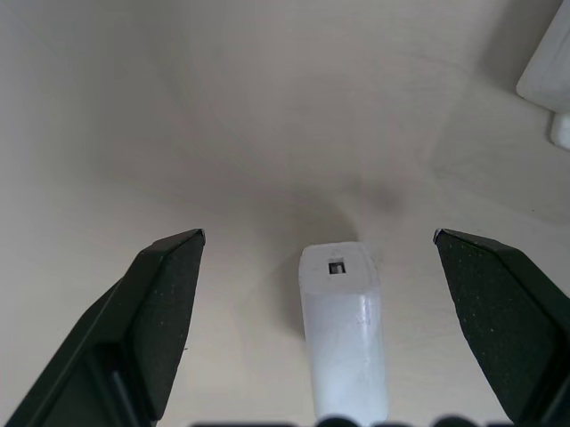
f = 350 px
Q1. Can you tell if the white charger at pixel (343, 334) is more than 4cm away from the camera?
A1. Yes

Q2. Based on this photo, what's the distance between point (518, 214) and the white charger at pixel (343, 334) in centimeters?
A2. 7.1cm

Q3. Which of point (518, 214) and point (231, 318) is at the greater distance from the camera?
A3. Point (231, 318)

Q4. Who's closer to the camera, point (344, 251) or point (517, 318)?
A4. Point (517, 318)

